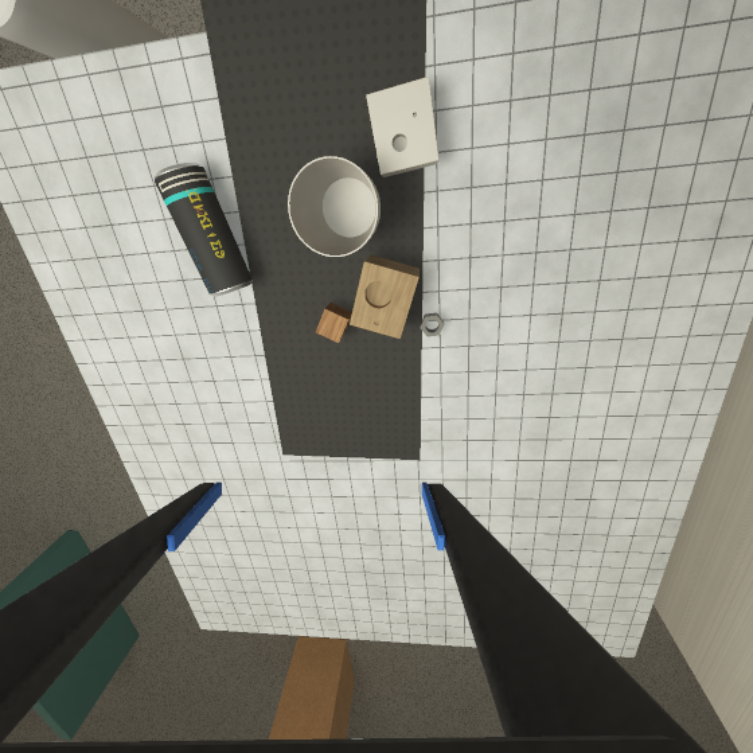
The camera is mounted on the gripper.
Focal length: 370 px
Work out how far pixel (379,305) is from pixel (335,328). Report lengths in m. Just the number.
0.066
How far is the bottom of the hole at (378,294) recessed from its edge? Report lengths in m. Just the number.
0.011
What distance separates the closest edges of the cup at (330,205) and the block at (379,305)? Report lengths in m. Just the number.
0.014
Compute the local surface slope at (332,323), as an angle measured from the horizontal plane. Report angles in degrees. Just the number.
0
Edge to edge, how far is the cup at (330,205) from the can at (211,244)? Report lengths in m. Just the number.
0.097
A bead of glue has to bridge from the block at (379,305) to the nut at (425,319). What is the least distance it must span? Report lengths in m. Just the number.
0.021
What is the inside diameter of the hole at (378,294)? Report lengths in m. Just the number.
0.030
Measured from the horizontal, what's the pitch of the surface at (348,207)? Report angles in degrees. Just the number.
0
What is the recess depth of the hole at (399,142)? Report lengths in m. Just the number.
0.017
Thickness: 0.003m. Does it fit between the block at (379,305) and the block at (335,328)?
Yes
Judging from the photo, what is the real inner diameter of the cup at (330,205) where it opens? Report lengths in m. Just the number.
0.081
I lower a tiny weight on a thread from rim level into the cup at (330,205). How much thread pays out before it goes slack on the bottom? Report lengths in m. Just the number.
0.084
